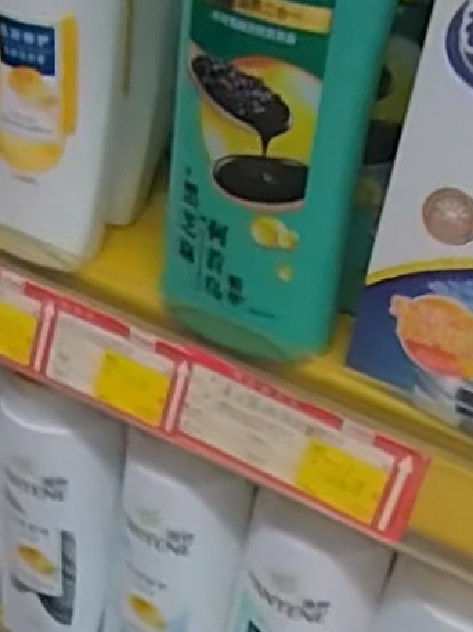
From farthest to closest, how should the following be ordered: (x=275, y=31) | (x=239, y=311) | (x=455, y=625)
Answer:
(x=455, y=625) → (x=239, y=311) → (x=275, y=31)

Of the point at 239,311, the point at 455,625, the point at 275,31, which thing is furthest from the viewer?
the point at 455,625

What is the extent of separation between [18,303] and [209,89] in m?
0.135

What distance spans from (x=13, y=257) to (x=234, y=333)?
0.336ft

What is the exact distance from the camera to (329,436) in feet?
1.134

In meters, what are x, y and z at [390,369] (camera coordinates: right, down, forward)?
(0.054, 0.019, 0.340)

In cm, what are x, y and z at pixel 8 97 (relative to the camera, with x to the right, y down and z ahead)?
(-8.1, -7.8, 34.3)

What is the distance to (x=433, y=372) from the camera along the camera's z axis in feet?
1.082

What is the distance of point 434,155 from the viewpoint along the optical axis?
0.968 feet

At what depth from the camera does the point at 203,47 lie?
0.294 m

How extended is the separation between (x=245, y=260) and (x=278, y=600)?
172 mm

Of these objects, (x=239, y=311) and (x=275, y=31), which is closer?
(x=275, y=31)

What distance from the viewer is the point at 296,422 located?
351 mm

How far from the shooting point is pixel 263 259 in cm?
32.6

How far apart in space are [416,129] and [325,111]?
0.029 m

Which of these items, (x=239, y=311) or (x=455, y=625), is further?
(x=455, y=625)

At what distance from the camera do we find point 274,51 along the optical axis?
0.919ft

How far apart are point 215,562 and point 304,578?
0.052 m

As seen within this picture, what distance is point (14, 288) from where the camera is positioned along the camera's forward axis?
0.388 m

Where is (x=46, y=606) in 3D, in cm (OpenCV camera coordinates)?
(-10.1, 15.4, 52.0)

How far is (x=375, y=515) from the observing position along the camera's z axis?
0.346m

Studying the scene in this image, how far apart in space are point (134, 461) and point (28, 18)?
19.5 cm
